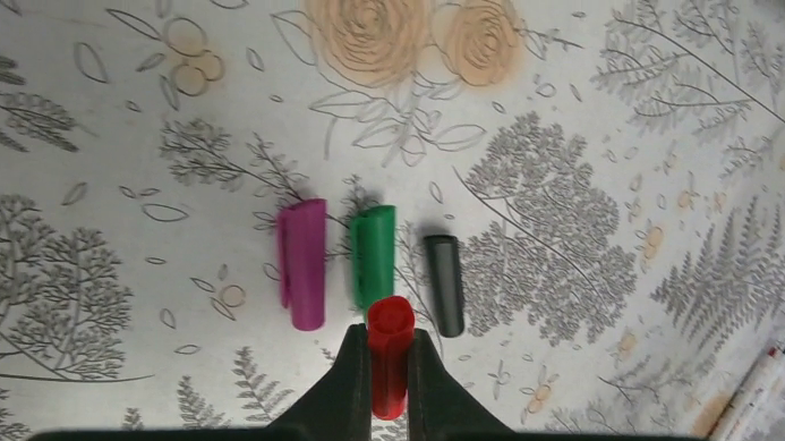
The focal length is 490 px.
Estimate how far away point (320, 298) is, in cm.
15.9
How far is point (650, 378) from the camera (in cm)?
29.0
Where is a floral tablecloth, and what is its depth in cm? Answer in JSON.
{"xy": [90, 136], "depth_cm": 11.8}
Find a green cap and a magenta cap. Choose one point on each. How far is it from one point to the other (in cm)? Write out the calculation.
Green cap: pixel (374, 256), depth ≈ 15.7 cm
Magenta cap: pixel (301, 263), depth ≈ 14.7 cm
Difference across the image ≈ 2.2 cm
Depth difference = 15.7 − 14.7 = 1.0 cm
Straight-line distance = √(difference across the image² + depth difference²) = √(2.2² + 1.0²) = 2.4 cm
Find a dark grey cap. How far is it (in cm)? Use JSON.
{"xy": [444, 285], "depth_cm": 17.6}
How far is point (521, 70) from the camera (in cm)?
17.0
